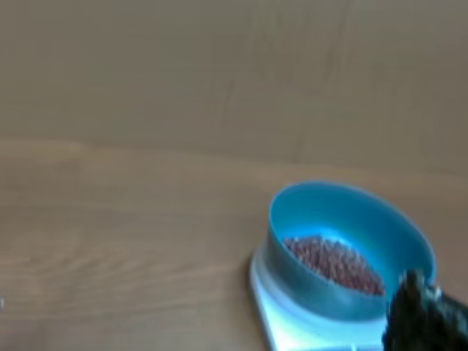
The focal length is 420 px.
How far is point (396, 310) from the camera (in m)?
0.096
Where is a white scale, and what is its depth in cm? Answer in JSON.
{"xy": [327, 350], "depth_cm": 39.8}
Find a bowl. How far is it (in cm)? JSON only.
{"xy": [332, 211], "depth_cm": 49.6}
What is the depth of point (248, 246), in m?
0.538
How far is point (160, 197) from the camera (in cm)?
58.9
